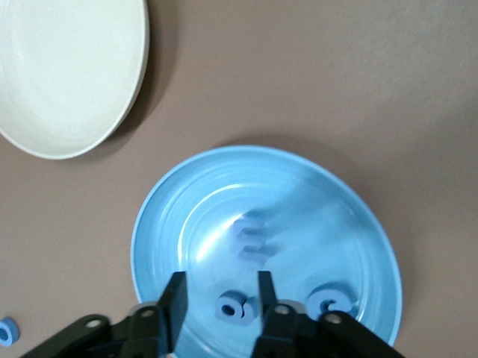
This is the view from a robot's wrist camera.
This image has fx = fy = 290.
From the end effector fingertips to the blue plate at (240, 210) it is 2.6 inches.
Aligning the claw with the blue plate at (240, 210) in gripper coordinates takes 0.4 inches right and 1.2 inches up.
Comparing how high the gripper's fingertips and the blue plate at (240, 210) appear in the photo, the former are lower.
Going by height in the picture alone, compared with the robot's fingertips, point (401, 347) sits lower.
